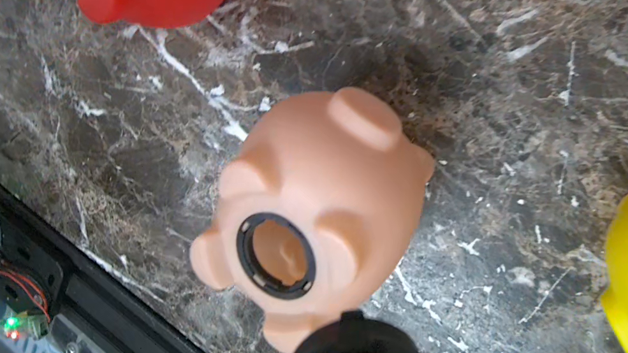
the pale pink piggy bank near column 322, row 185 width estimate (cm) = 11.2
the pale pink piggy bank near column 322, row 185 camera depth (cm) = 18.7
